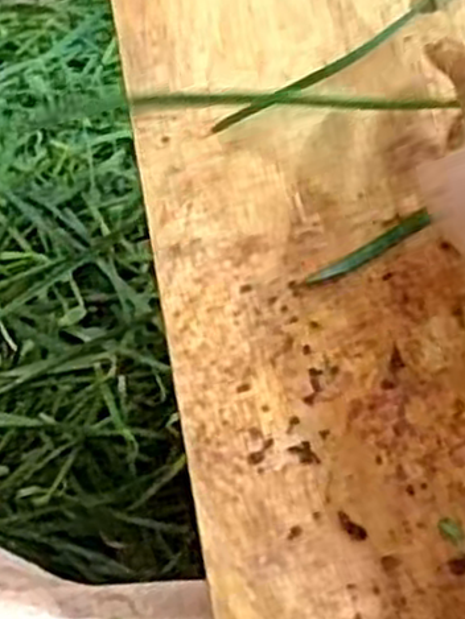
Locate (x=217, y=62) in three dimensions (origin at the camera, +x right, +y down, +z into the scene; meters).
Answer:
(-0.009, -0.140, 0.545)

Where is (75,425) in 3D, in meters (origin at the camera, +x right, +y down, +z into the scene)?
(-0.131, 0.097, 0.790)

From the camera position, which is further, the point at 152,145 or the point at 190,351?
the point at 152,145

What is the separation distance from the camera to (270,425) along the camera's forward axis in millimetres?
450

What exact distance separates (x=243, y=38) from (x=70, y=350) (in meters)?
0.354

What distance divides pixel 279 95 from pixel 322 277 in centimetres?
10.5

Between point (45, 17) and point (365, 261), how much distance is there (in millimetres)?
770

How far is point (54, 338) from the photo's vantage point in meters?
0.818

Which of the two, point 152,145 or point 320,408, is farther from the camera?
point 152,145

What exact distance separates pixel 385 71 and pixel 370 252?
11.7 centimetres

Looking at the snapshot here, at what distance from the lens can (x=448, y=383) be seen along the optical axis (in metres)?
0.463

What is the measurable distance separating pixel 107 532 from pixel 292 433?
381 millimetres

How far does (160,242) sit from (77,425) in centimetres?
33.8

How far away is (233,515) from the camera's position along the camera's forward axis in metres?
0.430

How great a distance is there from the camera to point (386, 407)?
18.06 inches

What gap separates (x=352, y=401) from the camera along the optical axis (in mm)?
459

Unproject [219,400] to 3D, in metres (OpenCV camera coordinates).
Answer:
(-0.007, 0.043, 0.455)

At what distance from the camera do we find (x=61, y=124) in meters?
0.967

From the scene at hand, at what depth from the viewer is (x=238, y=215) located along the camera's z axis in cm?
49.9

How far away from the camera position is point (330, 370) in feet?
1.527
